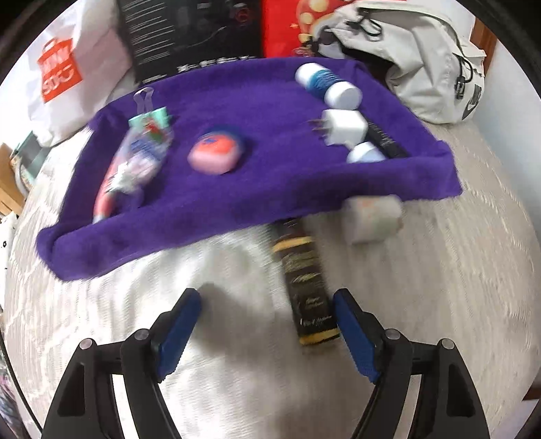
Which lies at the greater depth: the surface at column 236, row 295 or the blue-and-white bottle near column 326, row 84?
Of the surface at column 236, row 295 and the blue-and-white bottle near column 326, row 84, the more distant from the viewpoint is the blue-and-white bottle near column 326, row 84.
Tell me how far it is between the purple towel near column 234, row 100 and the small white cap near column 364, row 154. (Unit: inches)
The Euclidean distance from the purple towel near column 234, row 100 to the small white cap near column 364, row 154 measures 6.1 inches.
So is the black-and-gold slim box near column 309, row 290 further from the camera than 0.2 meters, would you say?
no
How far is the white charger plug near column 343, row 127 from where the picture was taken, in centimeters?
The camera is separated from the white charger plug near column 343, row 127 by 15.2 centimeters.
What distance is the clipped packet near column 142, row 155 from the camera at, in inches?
The clipped packet near column 142, row 155 lies at roughly 5.3 inches from the camera.
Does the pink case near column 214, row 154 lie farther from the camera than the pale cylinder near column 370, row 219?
yes
